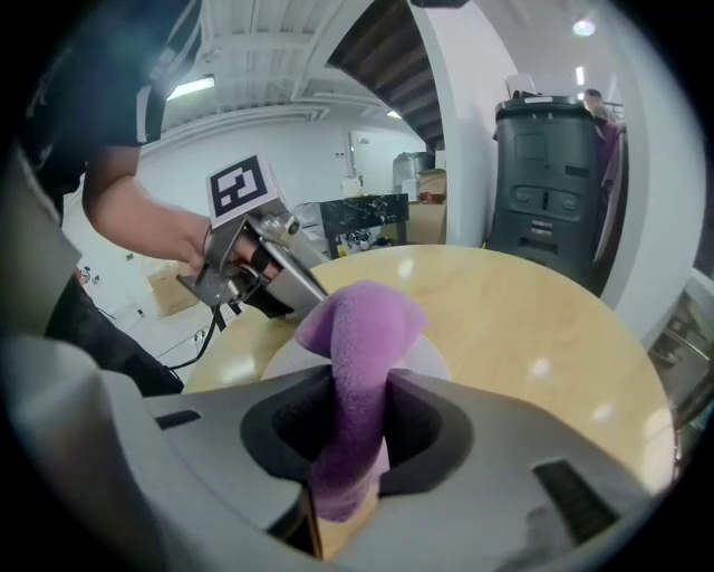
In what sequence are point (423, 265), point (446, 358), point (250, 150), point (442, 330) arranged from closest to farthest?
point (446, 358)
point (442, 330)
point (423, 265)
point (250, 150)

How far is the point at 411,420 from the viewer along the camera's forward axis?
0.070 metres

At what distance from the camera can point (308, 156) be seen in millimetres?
2515

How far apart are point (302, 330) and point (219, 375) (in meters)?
0.138

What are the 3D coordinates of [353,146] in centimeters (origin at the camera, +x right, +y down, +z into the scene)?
(-7.2, -268.0, 277.3)

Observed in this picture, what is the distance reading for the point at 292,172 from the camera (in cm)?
250.1

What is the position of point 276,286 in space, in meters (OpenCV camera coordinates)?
(-0.076, 0.002, 0.150)

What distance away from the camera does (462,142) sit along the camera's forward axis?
602 mm

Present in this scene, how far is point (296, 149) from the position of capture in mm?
2371

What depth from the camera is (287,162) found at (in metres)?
2.395

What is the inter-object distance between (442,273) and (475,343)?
14.7cm

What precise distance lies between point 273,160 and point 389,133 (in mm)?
2537

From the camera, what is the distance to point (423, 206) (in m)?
0.910

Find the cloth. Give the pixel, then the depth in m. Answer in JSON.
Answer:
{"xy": [357, 336], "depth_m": 0.093}

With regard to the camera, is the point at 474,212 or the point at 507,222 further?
the point at 474,212

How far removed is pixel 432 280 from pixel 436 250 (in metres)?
0.134

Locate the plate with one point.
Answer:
[430, 360]

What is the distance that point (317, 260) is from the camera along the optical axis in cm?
68.7
